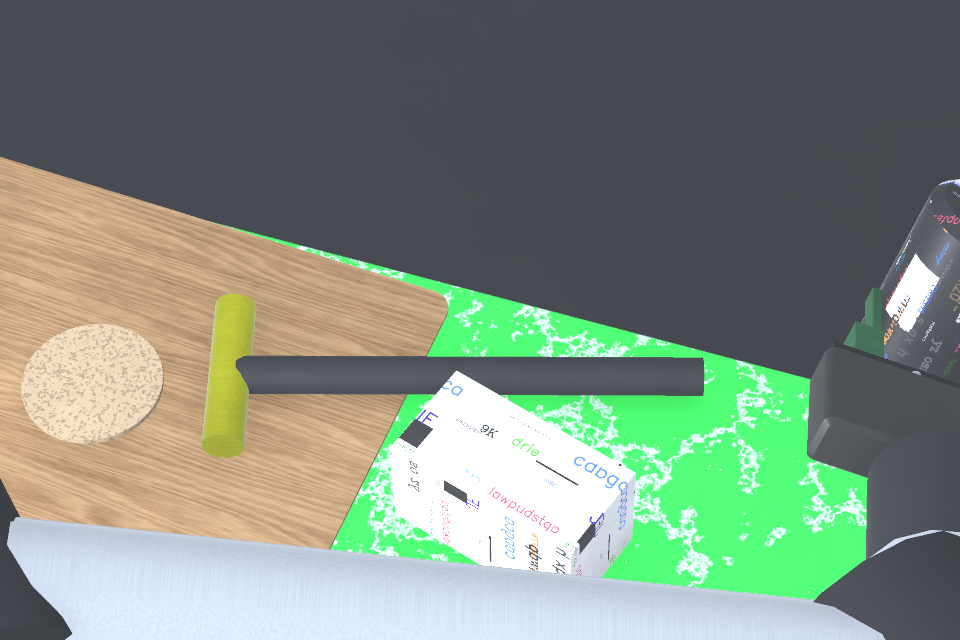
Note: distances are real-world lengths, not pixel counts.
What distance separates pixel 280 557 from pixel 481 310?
61.9 cm

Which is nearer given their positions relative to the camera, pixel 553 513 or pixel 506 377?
pixel 553 513

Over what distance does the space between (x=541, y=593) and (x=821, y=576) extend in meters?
0.509

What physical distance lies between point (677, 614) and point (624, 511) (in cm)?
44.6

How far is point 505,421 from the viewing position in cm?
150.1

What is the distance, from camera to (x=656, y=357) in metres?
1.590

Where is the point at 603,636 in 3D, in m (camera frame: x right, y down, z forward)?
(0.052, 0.132, 1.038)

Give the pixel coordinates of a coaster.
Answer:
[92,383]

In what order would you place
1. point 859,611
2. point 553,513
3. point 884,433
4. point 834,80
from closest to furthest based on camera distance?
point 859,611, point 884,433, point 553,513, point 834,80

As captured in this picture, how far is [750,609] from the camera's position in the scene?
1.062 m

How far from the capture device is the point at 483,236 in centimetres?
219.1

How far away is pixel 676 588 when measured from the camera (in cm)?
107.3

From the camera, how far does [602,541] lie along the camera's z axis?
1.487m

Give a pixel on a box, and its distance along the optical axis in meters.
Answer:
(510, 485), 1.474 meters

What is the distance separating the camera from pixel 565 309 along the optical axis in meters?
2.236

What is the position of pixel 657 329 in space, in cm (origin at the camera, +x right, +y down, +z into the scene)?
(15.8, 0.8, 221.4)

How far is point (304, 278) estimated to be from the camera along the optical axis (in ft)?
5.446

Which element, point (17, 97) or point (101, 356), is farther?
point (17, 97)

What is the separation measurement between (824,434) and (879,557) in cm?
13.2
